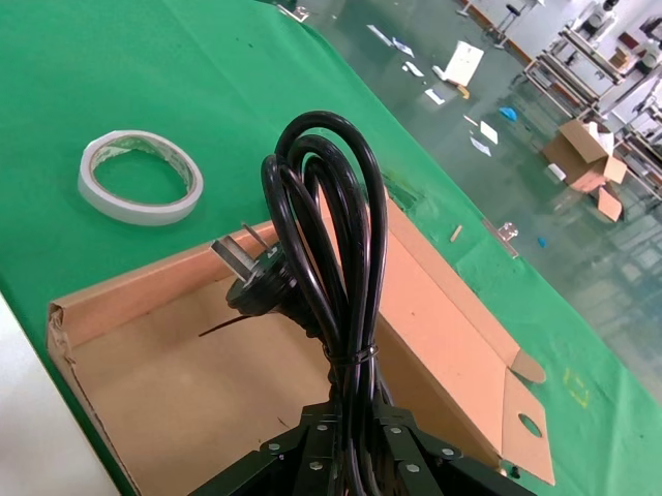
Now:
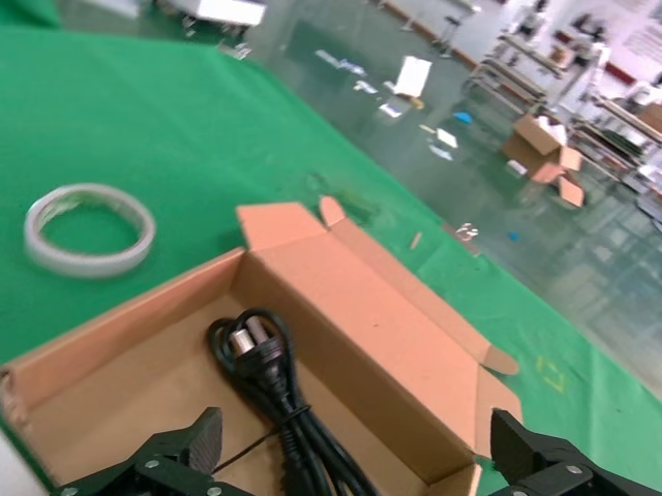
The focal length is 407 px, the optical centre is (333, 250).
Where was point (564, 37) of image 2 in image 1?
[630, 41]
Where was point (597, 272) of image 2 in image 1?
[622, 290]
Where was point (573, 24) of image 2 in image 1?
[644, 27]
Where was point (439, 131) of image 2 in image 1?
[481, 124]
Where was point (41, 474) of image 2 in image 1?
[80, 412]
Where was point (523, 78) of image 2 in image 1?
[578, 79]
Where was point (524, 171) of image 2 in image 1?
[564, 176]
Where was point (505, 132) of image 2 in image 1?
[549, 134]
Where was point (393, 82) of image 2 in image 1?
[442, 67]
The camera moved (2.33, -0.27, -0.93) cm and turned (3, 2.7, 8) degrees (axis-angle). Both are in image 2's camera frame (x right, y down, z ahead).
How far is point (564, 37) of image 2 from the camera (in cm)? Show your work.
In image 1: (630, 41)
Lens distortion: small
With the camera's turn undone = (630, 41) rotated by (-3, -2.7, -8) degrees = (566, 38)
Shift in x = 566 − 564 = 2 px, too small to triangulate
Estimated depth ≈ 597.4 cm
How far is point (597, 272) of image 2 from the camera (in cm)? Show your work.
In image 1: (622, 290)
Lens distortion: small
With the camera's turn undone = (622, 290) rotated by (-3, -2.7, -8) degrees = (599, 272)
Shift in x = 599 − 597 = 2 px, too small to triangulate
Estimated depth ≈ 323.4 cm
